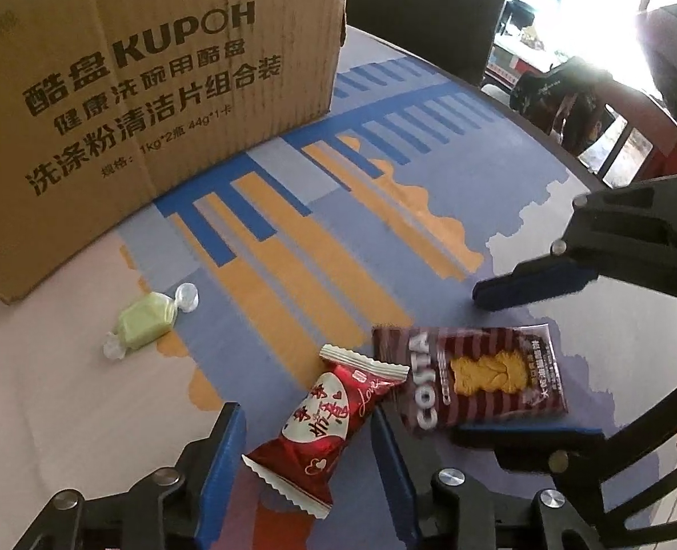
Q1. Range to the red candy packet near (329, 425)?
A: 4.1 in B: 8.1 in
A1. A: 4.1 in

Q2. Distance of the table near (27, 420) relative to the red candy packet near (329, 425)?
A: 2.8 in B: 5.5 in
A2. B: 5.5 in

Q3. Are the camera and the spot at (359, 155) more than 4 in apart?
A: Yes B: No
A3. A: Yes

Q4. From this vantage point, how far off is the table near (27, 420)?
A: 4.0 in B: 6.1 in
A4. A: 4.0 in

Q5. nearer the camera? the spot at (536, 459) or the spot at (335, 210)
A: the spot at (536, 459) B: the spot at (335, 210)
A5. A: the spot at (536, 459)

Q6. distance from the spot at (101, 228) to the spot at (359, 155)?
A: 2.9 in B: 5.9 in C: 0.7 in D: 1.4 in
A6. B: 5.9 in

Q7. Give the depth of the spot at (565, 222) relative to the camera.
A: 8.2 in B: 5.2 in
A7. A: 8.2 in

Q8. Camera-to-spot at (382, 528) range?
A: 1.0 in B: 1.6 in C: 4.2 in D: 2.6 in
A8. C: 4.2 in

